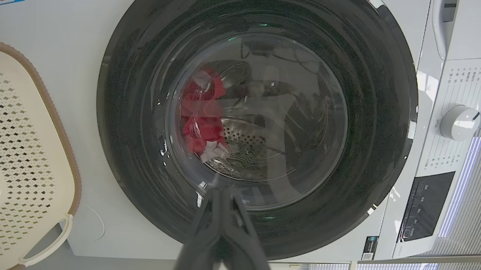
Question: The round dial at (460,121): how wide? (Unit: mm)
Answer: 51

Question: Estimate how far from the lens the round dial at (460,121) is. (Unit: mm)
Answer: 352

